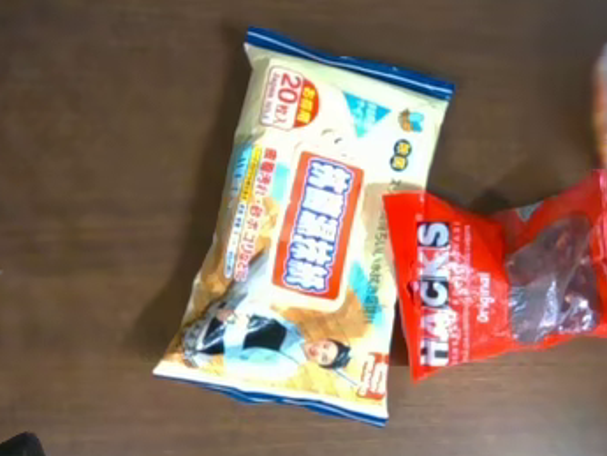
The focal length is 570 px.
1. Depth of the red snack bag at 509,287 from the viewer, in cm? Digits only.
33.5
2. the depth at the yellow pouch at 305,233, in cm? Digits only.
33.6
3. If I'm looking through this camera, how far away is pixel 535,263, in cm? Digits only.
33.9
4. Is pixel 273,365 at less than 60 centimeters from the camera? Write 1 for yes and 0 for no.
1
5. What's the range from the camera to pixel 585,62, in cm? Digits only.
41.3
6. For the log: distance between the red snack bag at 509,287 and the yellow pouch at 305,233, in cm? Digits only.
12.6
